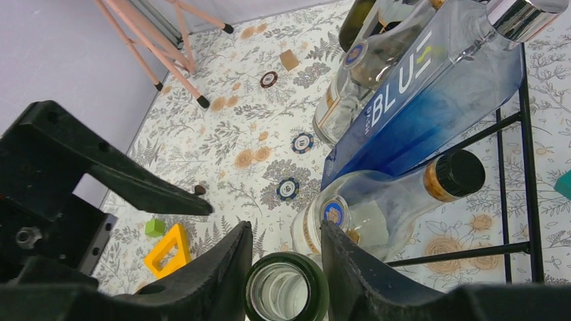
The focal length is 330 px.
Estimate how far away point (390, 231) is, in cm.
26.1
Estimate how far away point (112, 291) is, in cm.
62.7
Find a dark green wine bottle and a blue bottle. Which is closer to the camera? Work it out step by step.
Dark green wine bottle: at (351, 26), depth ≈ 50.1 cm
Blue bottle: at (456, 77), depth ≈ 20.9 cm
Compare the depths: 20.9 < 50.1
Answer: blue bottle
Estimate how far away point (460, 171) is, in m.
0.192
